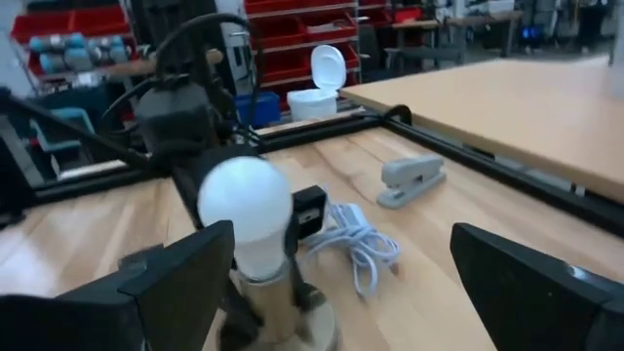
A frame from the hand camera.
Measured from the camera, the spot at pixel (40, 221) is 49.6 cm away.
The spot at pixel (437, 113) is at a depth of 69.3 cm.
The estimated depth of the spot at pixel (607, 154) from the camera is 43.2 cm.
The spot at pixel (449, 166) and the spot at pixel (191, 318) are 48.3 cm apart.
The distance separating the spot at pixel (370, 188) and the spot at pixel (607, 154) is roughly 33.2 cm.
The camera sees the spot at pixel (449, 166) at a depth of 49.0 cm.
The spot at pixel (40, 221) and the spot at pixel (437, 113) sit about 76.9 cm from each other.
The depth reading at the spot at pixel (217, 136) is 27.8 cm.
